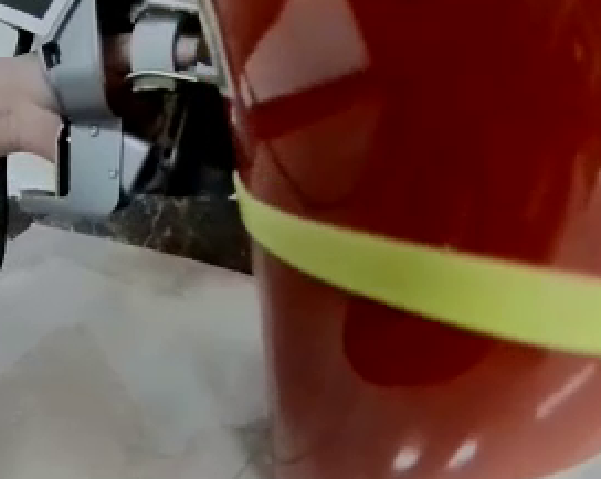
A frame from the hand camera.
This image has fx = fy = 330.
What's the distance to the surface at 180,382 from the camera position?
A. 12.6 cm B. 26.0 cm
B

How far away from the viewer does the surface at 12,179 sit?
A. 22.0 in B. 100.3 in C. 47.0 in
A

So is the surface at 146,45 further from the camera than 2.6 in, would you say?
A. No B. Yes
B

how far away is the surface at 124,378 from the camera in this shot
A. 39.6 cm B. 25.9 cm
B

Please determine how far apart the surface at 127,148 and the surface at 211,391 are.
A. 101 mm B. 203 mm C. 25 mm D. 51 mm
B

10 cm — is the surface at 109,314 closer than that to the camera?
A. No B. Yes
A

